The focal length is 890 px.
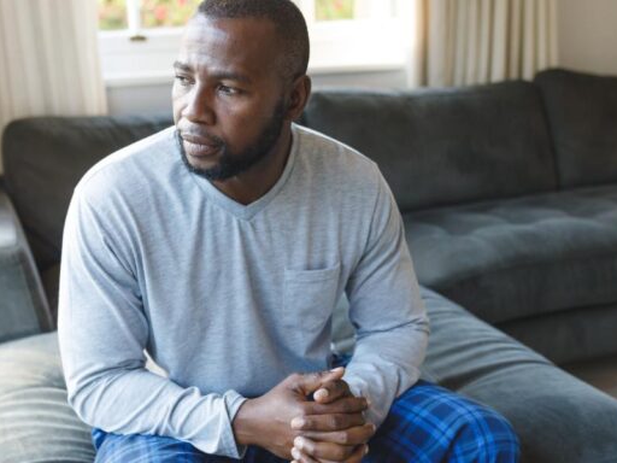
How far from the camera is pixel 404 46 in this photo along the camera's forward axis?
3.22 m

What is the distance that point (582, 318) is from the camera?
2459 millimetres

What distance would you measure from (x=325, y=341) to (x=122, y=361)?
340 mm

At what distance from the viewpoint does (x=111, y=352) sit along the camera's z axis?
1231 millimetres

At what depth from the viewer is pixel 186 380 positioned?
4.33 ft

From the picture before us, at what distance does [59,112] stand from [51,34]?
0.74 ft

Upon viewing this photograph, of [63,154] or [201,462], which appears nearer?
[201,462]

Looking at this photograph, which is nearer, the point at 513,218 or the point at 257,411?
the point at 257,411

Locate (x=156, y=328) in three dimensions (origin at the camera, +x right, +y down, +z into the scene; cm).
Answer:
(-22, 14, 129)

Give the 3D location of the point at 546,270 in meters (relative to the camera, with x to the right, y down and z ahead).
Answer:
(0.64, 0.10, 2.37)

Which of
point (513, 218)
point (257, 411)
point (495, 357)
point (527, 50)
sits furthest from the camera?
point (527, 50)

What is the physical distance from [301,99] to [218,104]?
173mm

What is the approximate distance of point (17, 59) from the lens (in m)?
2.54

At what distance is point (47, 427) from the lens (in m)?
1.43

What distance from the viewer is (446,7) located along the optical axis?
10.2 feet

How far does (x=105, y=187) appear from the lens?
4.12 feet

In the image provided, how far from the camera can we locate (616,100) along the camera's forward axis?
316 centimetres

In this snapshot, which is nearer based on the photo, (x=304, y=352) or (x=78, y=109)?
(x=304, y=352)

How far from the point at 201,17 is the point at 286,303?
0.43 meters

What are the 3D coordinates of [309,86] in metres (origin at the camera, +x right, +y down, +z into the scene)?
(0.00, -0.22, 1.36)

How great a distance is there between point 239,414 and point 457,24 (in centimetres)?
227

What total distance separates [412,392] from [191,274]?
386 millimetres

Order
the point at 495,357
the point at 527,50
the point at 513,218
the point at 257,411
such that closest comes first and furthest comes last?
the point at 257,411 → the point at 495,357 → the point at 513,218 → the point at 527,50
